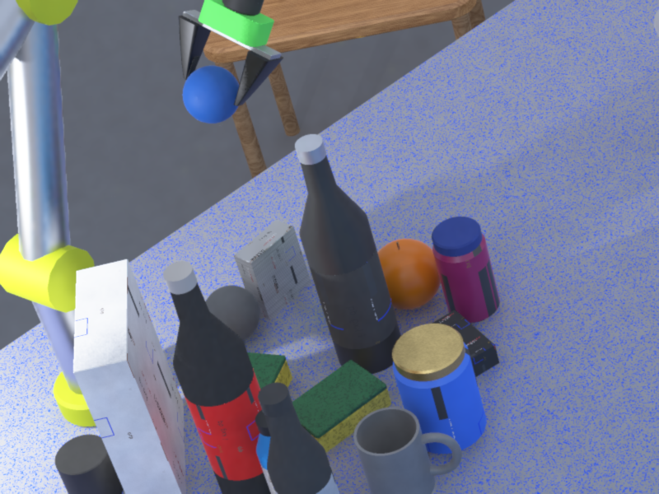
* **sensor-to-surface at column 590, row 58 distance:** 2.59 m
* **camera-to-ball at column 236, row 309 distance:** 2.28 m
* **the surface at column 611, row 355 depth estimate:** 2.16 m
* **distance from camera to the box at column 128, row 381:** 2.02 m
